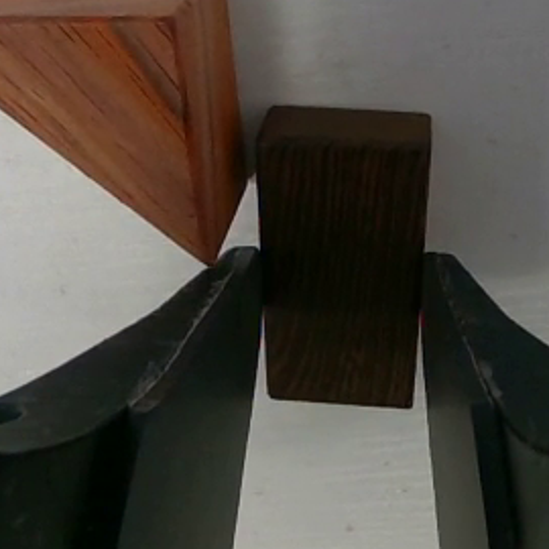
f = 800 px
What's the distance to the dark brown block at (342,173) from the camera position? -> 0.135 metres.
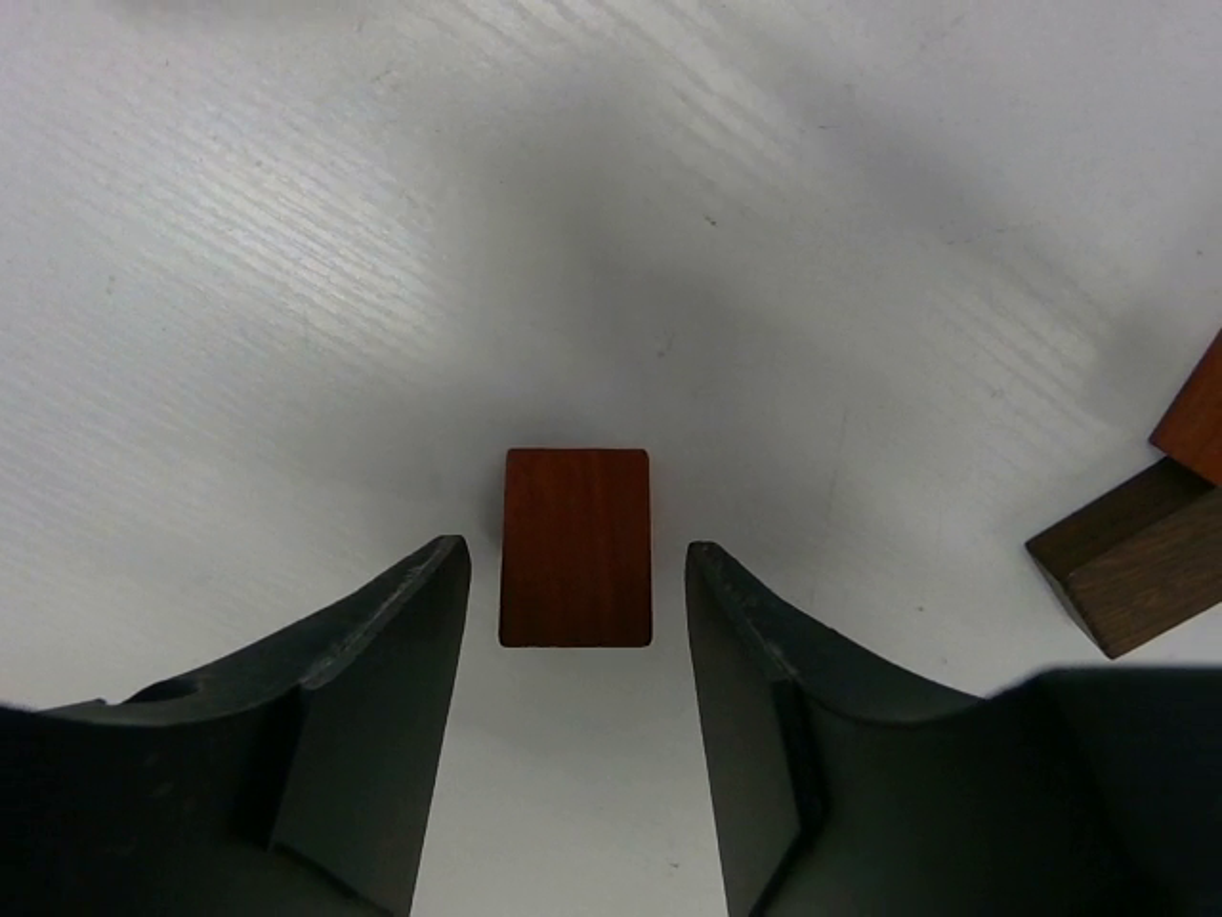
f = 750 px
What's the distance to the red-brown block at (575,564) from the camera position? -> 0.145 metres.
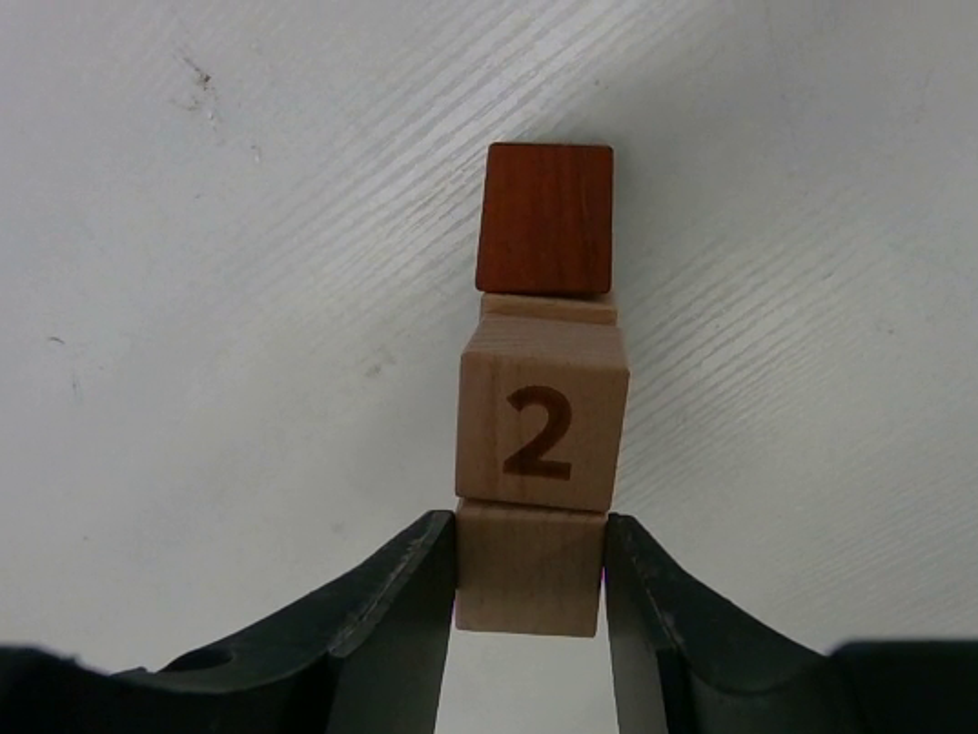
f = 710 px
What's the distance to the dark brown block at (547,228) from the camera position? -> 0.158 metres.
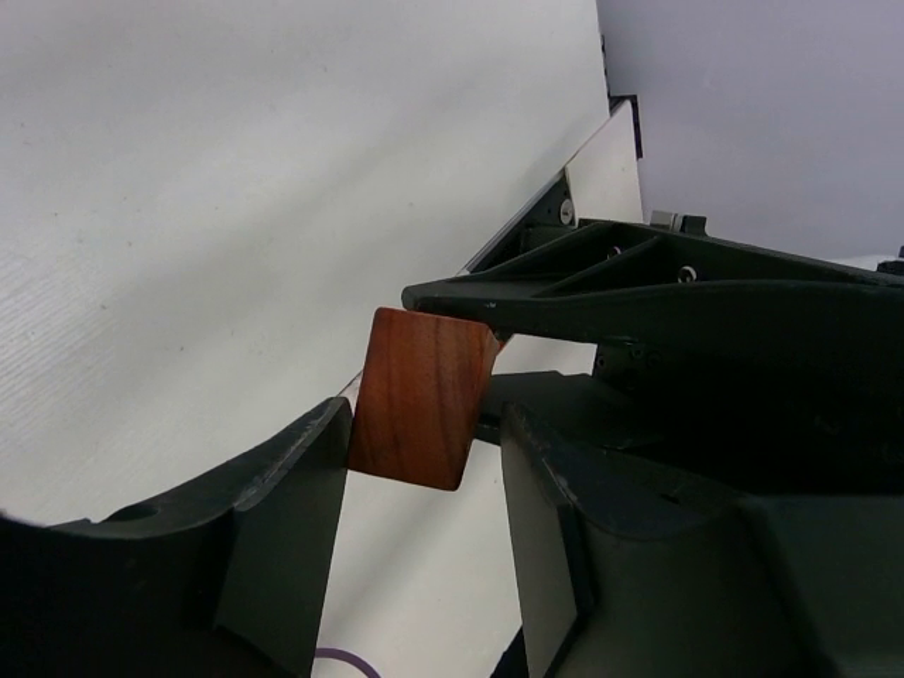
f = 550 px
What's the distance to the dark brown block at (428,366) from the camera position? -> 0.137 metres.
